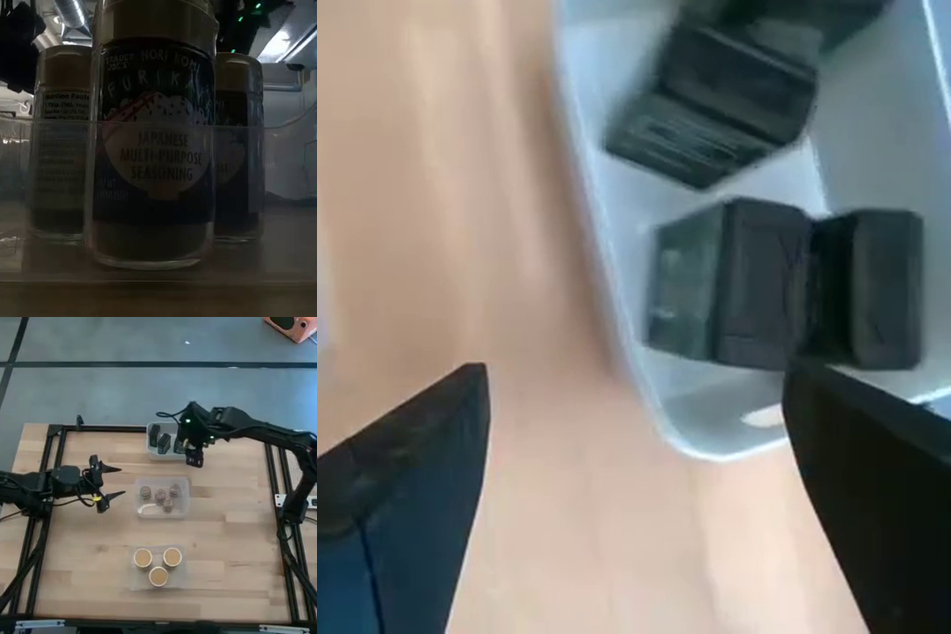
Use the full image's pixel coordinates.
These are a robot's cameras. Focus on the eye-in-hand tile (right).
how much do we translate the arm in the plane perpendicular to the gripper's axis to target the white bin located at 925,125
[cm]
12.4 right, 3.5 up
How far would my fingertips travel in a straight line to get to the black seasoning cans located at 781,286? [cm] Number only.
12.3
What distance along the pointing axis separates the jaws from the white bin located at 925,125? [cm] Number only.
14.5
